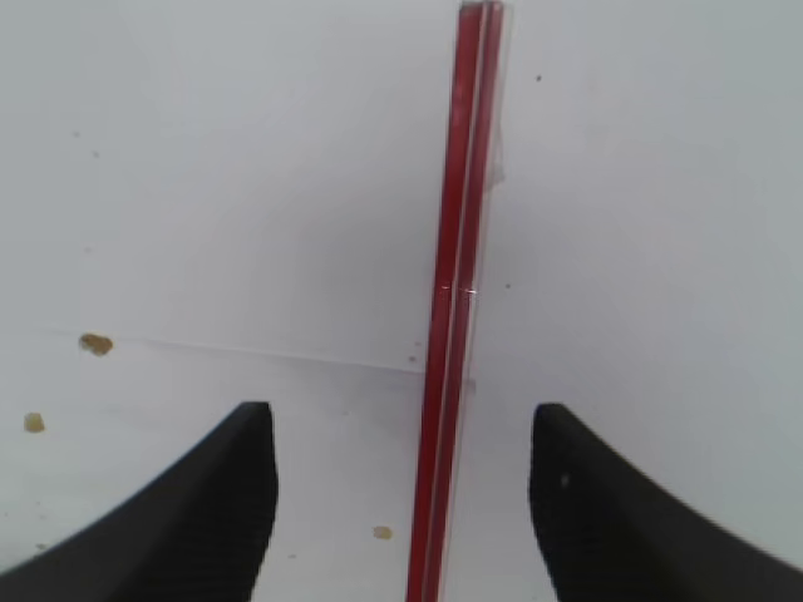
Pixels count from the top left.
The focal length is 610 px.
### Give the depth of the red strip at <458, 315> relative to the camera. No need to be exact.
7 inches

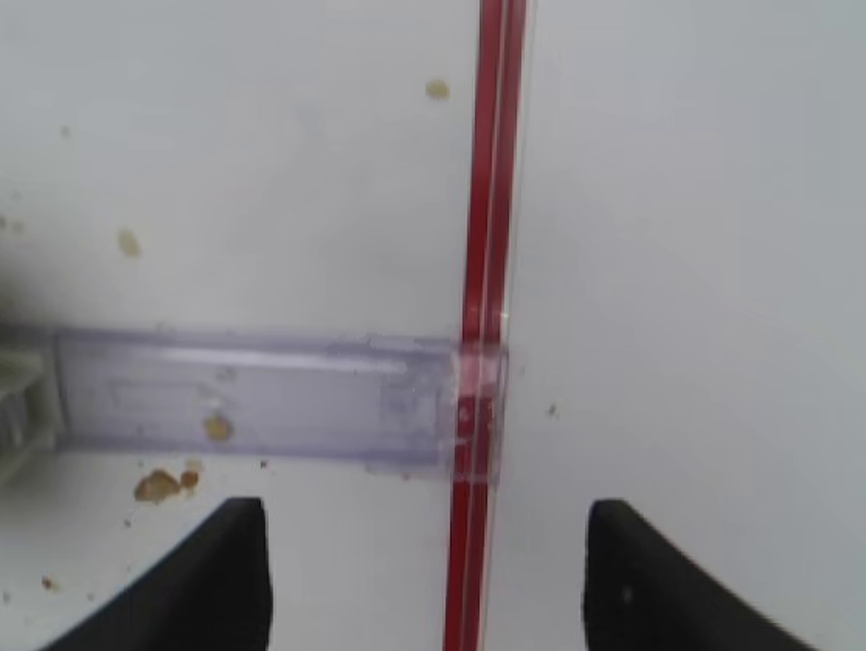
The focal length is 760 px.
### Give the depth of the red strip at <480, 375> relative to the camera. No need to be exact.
8 inches

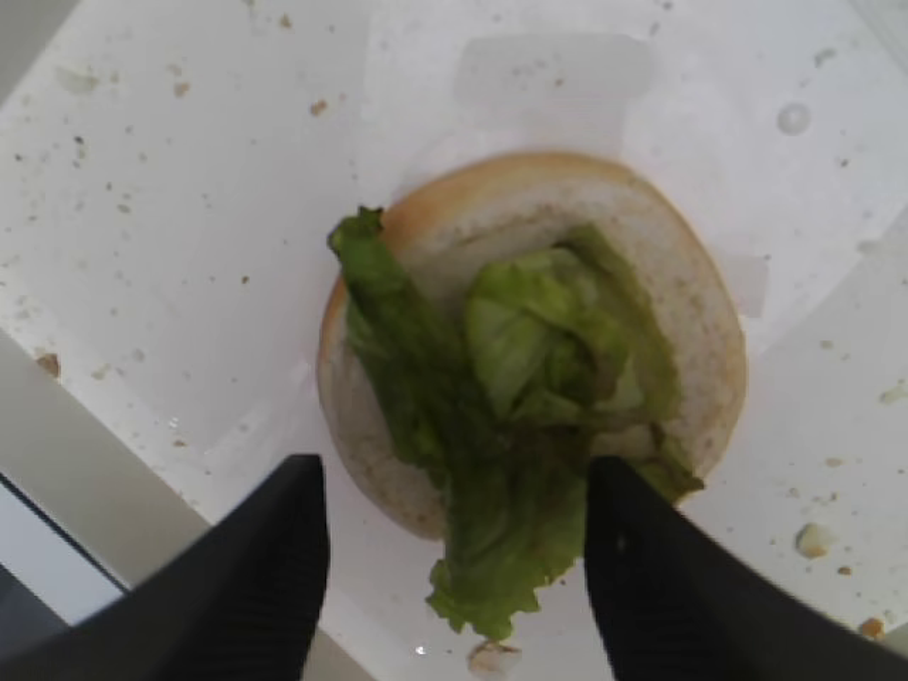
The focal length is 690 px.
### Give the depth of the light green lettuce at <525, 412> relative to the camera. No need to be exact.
5 inches

